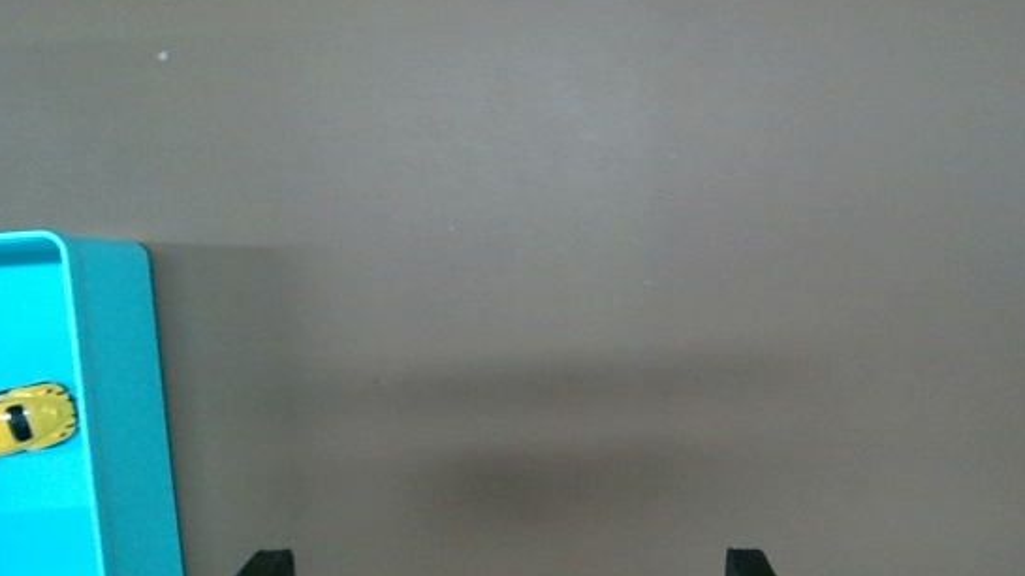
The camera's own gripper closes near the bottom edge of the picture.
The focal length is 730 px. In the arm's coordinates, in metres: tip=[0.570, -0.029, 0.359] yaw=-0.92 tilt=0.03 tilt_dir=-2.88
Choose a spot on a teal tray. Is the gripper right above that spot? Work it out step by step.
Teal tray: at (117, 413)
Where the gripper would land: (551, 313)
Error right in the picture ≈ -0.277 m
Error up in the picture ≈ -0.049 m
Picture right, in the arm's axes = (cos(yaw), sin(yaw)) = (cos(-0.92), sin(-0.92)) = (0.606, -0.796)
Picture up, in the arm's axes = (-sin(yaw), cos(yaw)) = (0.796, 0.606)
Move = error right · picture right + error up · picture up = -0.277 · (0.606, -0.796) + (-0.049) · (0.796, 0.606) = (-0.207, 0.191) m
New position = tip + move = (0.570, -0.029) + (-0.207, 0.191) = (0.363, 0.162) m
Distance to move = √((-0.207)² + 0.191²) = 0.282 m
Lined up (within 0.02 m)? 0.282 ≥ 0.02, so no
